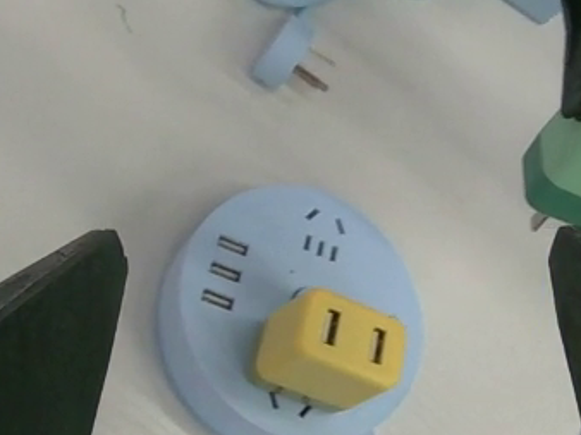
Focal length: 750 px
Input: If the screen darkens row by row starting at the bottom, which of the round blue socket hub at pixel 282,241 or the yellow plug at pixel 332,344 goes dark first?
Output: the yellow plug
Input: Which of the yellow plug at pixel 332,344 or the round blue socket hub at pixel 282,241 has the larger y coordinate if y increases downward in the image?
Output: the yellow plug
